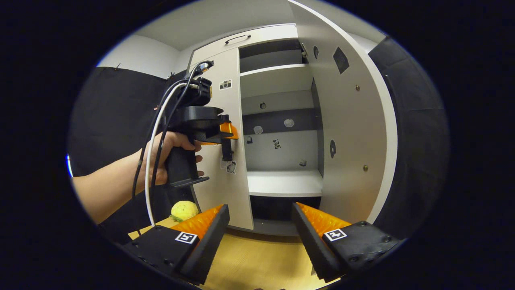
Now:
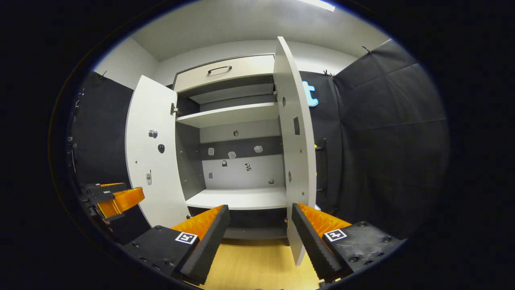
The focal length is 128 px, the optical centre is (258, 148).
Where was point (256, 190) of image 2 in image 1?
[285, 173]
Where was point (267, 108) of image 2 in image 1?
[296, 70]
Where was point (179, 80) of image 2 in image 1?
[195, 56]
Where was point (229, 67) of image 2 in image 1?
[248, 35]
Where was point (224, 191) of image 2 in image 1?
[249, 173]
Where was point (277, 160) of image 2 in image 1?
[311, 137]
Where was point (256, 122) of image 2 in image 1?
[286, 93]
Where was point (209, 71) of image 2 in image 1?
[226, 41]
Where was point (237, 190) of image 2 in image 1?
[262, 172]
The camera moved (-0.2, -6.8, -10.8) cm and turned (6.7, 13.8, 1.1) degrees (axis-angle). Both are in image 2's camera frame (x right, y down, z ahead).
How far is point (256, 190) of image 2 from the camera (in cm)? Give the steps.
Same point in image 1: (285, 173)
Lens distortion: too large to triangulate
Depth by eye ≈ 65.0 cm
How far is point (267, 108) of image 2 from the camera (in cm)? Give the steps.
Same point in image 1: (296, 70)
Lens distortion: too large to triangulate
Depth by eye ≈ 51.2 cm
